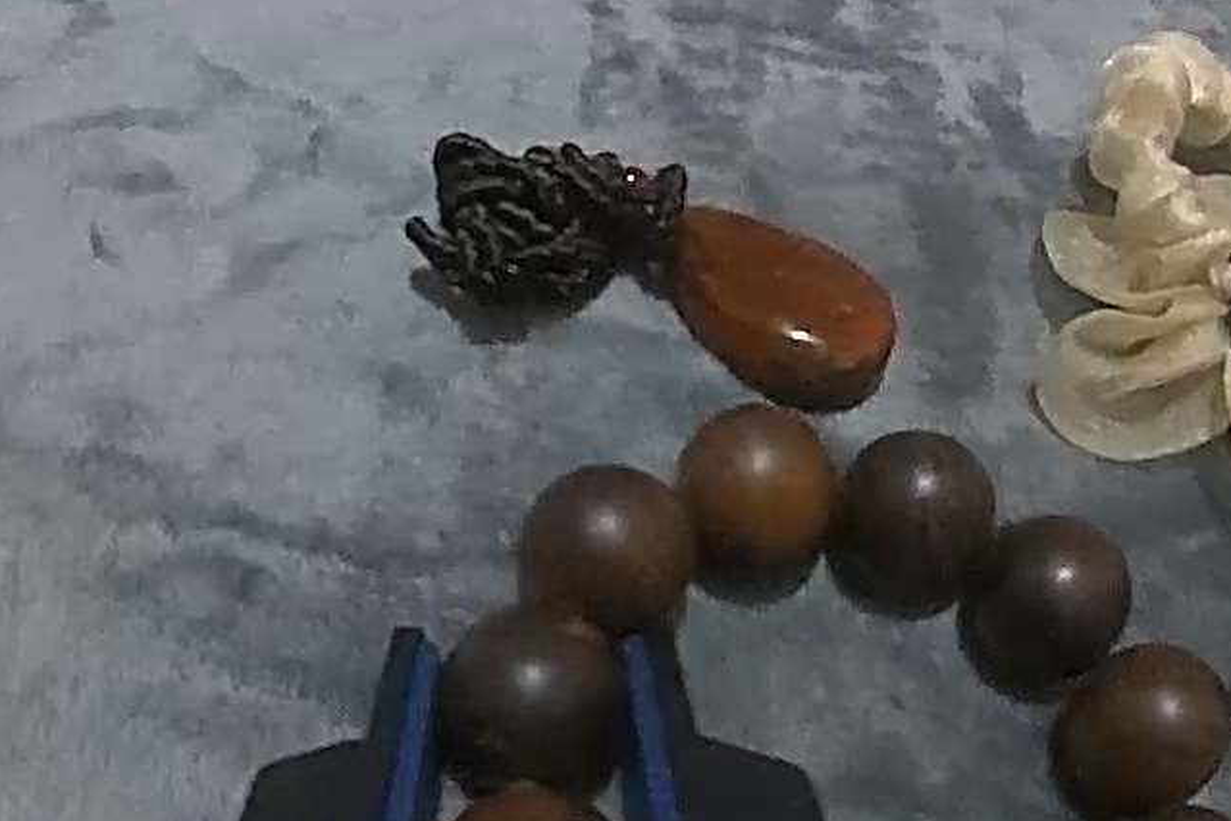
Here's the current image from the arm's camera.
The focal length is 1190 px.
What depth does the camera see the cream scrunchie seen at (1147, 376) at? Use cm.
14.2
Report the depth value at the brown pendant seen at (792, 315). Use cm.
15.3
